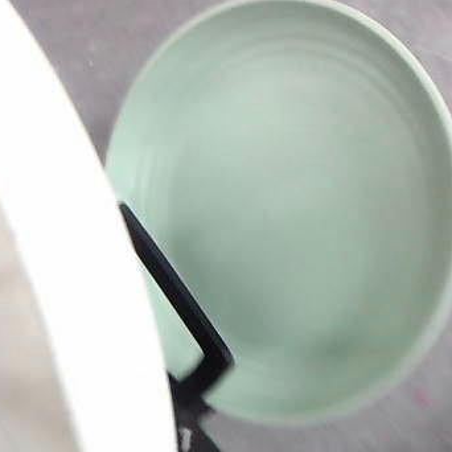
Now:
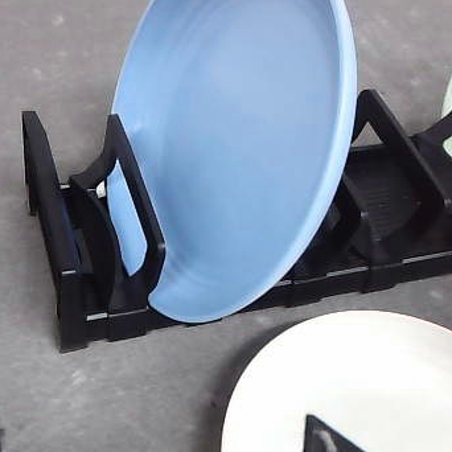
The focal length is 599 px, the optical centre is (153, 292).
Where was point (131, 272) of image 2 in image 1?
out of view
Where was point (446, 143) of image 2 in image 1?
hidden
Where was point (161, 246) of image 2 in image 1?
out of view
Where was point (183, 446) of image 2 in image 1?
out of view
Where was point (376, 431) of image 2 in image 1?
out of view
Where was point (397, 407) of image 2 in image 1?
out of view
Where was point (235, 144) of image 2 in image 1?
out of view
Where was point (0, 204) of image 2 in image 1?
out of view
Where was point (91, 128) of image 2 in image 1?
out of view
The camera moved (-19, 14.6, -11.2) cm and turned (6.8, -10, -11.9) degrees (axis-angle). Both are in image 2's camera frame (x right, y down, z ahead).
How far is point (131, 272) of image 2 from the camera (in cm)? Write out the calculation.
Match in image 1: out of view, so can't triangulate
Depth by eye ≈ 36.7 cm
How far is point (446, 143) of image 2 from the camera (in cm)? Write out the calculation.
Match in image 1: hidden, so can't triangulate
Depth by eye ≈ 45.9 cm
